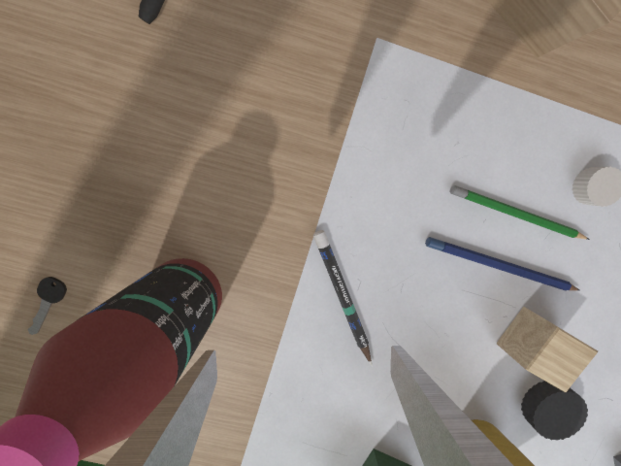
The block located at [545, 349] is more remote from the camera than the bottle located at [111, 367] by 4 inches.
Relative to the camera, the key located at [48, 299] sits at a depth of 10 inches.
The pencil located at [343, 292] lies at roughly 10 inches from the camera.
